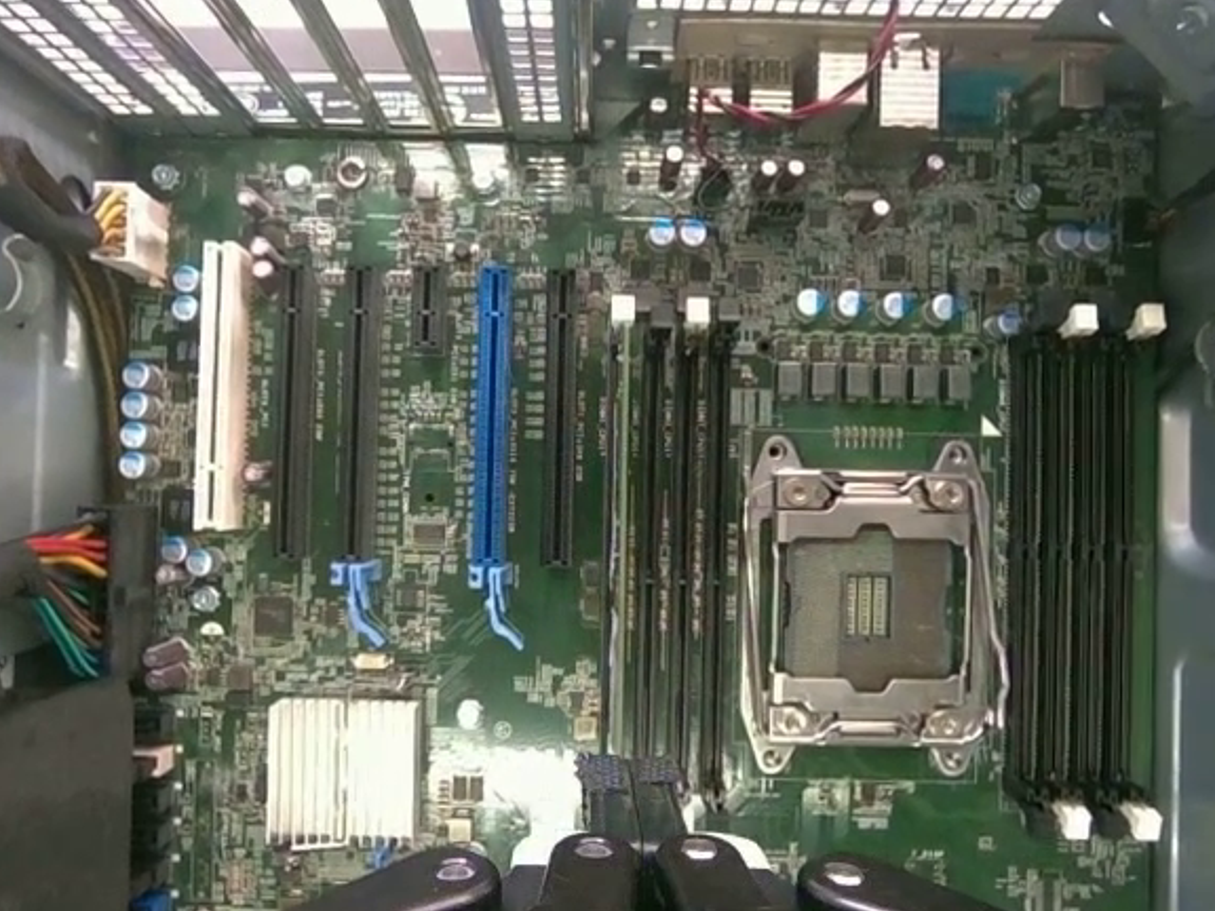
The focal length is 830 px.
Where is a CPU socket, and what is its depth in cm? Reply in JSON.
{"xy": [872, 642], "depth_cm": 25.6}
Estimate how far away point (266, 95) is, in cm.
23.8
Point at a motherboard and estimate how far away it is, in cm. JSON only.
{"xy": [642, 443], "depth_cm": 25.9}
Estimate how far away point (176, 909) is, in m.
0.256
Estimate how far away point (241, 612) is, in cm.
25.9
